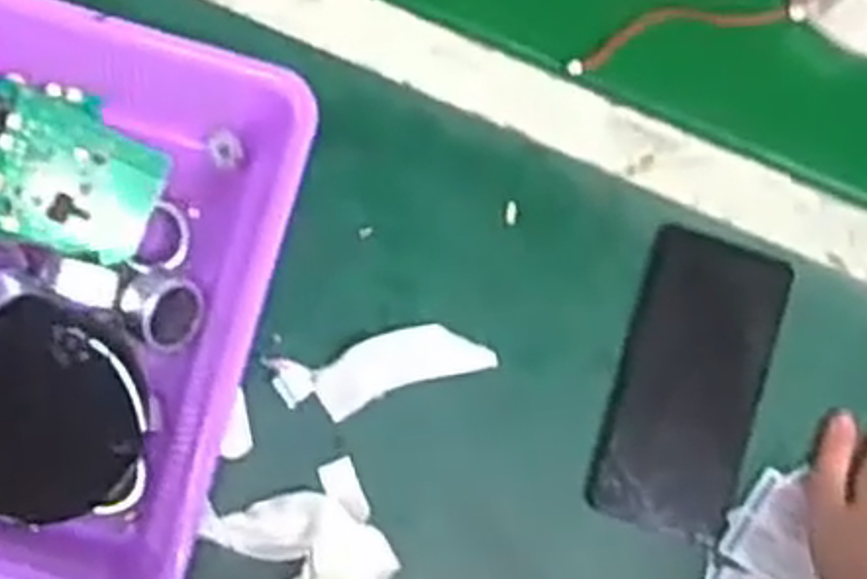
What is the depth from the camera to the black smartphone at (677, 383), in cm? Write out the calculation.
Edges: (727, 241), (647, 528)
Physical size across the line of sight ≈ 16.2 cm
Size in pixels = sqrt((727 - 647)^2 + (528 - 241)^2) = 298 px
Focal length ≈ 1300 px
Distance = focal length * physical size / size in pixels = 1300 * 16.2 / 298 = 70.7 cm
